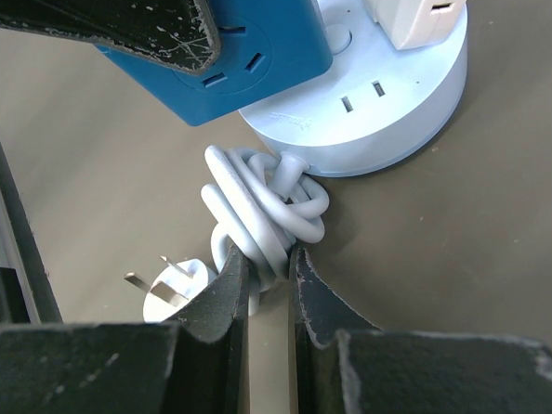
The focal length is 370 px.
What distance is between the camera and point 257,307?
0.09 metres

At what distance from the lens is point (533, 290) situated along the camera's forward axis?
0.12 m

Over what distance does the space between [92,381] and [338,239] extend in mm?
135

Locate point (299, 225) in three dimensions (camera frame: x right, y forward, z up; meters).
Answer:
(0.009, 0.135, -0.007)

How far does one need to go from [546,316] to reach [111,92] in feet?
0.94

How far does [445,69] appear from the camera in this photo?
124mm

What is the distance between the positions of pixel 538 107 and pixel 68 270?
267mm

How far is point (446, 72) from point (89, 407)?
135 mm

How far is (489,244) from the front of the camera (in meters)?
0.13

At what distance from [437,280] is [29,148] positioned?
0.32 meters

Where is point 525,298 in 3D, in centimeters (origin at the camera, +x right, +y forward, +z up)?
(8.6, 12.2, -3.2)

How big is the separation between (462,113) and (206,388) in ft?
0.51

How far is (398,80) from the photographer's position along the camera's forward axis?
0.13 meters

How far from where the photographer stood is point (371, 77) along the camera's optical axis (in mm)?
136

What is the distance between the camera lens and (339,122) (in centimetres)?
13.5

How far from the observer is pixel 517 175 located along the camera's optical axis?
0.13m

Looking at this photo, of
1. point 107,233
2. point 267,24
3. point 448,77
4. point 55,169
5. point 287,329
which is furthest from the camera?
point 55,169

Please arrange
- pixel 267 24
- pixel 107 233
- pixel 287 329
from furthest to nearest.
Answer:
pixel 107 233 > pixel 267 24 > pixel 287 329

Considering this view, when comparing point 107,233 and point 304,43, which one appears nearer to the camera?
point 304,43

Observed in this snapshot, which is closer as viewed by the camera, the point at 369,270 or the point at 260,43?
the point at 260,43

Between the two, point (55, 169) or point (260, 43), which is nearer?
point (260, 43)

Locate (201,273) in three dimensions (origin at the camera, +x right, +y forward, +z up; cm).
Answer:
(-3.2, 15.9, -2.9)

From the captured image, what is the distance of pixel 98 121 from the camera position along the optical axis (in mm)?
266
